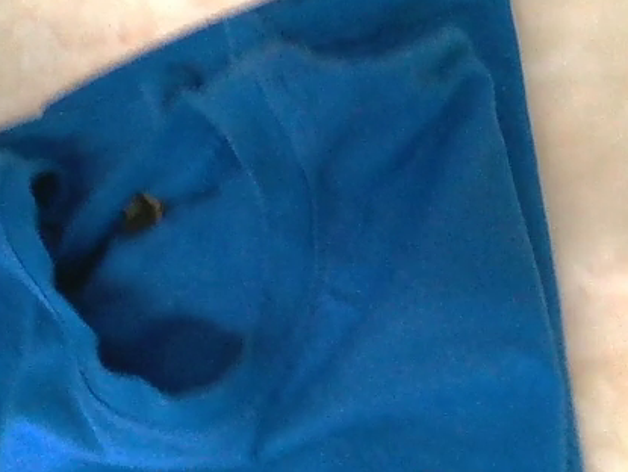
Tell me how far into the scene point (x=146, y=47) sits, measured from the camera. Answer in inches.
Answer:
10.2in
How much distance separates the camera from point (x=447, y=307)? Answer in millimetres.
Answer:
174mm
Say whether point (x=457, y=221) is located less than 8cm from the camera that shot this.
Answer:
nope
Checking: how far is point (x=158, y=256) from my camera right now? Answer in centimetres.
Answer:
22.9cm
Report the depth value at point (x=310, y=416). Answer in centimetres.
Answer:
18.7cm
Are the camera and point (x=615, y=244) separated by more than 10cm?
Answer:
yep
